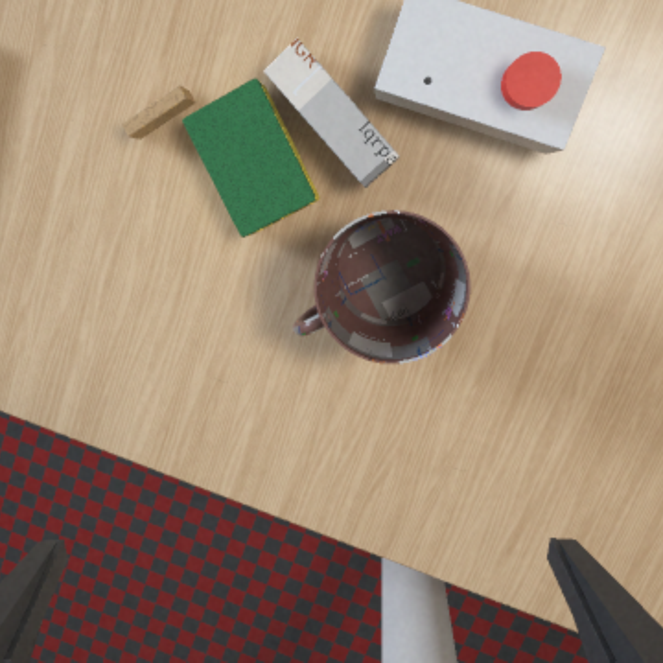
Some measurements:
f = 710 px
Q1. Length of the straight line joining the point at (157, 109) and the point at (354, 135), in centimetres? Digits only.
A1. 14.9

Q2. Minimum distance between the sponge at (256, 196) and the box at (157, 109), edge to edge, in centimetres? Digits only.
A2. 1.2

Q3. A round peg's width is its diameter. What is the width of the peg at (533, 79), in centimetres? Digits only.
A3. 3.4

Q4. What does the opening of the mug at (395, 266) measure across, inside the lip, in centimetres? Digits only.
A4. 9.2

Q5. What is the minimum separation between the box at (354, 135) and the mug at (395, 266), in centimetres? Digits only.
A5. 2.0

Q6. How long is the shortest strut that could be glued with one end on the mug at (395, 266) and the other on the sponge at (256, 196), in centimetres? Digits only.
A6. 3.3

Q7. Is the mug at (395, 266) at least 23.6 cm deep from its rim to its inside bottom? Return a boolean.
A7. false

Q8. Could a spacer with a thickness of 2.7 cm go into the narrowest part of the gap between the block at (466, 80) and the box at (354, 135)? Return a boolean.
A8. false

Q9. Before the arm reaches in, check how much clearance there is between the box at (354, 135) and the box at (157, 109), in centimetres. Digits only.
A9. 6.2

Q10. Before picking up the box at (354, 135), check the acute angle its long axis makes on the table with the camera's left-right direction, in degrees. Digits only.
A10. 49

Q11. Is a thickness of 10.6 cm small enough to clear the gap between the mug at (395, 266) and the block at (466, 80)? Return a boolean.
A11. false

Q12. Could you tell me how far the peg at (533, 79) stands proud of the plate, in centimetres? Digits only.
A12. 1.9

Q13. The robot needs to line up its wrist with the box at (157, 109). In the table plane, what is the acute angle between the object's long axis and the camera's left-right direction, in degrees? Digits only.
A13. 30

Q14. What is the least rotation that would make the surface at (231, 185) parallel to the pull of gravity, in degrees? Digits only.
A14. 90

